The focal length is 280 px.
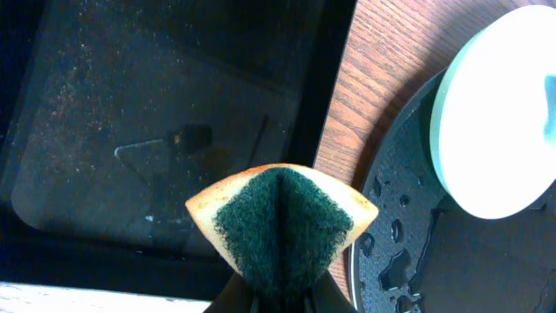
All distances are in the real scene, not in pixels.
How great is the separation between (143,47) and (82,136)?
0.070 m

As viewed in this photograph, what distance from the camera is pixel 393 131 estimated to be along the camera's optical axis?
23.3 cm

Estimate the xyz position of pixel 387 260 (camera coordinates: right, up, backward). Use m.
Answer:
(0.097, -0.093, -0.252)

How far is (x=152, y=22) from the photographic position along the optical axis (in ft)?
0.615

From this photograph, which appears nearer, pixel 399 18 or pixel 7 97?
pixel 7 97

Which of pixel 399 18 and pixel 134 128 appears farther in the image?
pixel 399 18

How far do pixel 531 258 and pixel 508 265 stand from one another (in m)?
0.036

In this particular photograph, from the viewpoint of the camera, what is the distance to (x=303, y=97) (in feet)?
0.722

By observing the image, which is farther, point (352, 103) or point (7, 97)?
point (352, 103)

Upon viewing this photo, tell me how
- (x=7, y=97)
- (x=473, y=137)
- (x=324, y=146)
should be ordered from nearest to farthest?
1. (x=7, y=97)
2. (x=324, y=146)
3. (x=473, y=137)

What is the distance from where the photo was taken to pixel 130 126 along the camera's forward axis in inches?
7.37

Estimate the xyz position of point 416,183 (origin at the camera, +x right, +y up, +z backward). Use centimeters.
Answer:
(12.6, -2.4, -25.9)

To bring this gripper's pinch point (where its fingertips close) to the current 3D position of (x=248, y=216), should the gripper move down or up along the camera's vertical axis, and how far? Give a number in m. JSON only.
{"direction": "up", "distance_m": 0.019}

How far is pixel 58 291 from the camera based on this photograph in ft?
0.590

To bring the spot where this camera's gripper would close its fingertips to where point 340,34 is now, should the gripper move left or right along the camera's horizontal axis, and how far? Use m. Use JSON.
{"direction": "right", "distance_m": 0.043}

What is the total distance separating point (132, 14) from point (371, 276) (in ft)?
0.900

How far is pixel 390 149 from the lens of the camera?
24.5 centimetres

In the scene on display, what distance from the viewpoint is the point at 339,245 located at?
0.069 meters

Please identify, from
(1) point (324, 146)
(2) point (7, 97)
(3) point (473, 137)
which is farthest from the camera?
(3) point (473, 137)

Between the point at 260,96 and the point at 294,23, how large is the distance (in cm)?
6.3

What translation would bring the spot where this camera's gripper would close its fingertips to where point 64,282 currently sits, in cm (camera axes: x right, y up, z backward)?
(-11.3, -3.3, -5.2)

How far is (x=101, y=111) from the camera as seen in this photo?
0.181 meters

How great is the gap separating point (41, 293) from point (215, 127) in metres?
0.153

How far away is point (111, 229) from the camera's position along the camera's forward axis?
0.613 feet

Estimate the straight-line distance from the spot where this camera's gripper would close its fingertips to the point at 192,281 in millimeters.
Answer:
117

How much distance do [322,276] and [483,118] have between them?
0.275m

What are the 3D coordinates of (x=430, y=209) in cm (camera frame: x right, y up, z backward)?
(14.3, -5.0, -26.6)
